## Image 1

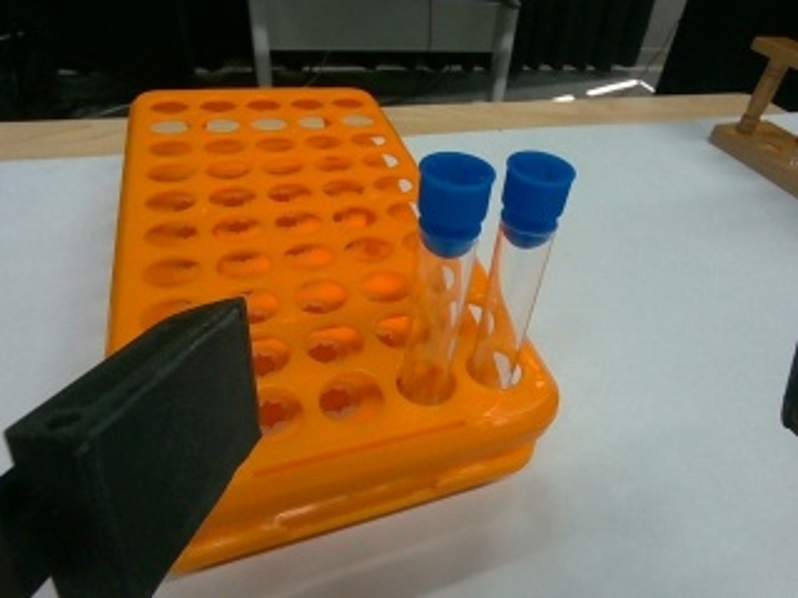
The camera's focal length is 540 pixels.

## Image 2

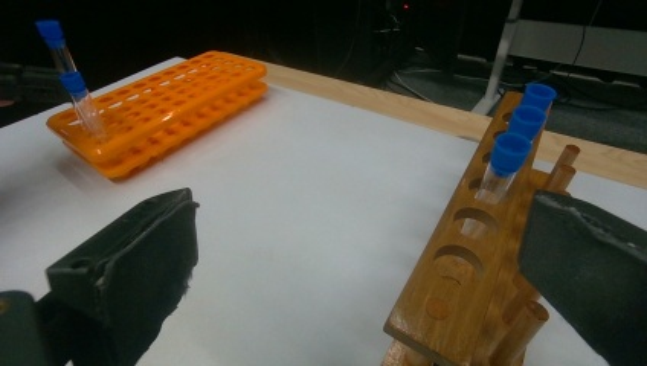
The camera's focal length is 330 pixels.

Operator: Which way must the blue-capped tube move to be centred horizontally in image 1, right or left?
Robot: left
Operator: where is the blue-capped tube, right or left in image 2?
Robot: left
